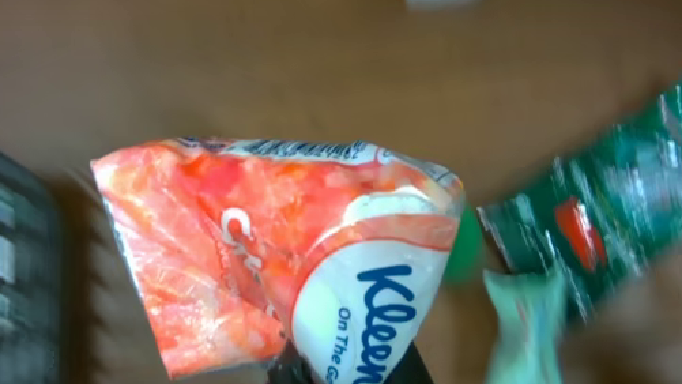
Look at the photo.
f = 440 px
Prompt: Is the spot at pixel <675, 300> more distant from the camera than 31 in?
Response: no

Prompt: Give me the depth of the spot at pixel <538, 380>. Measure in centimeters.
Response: 37.9 cm

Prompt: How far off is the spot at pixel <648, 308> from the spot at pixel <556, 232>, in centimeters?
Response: 12.7 cm

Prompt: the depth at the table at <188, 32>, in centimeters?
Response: 44.7 cm

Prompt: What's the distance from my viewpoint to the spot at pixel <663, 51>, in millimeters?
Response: 490 mm

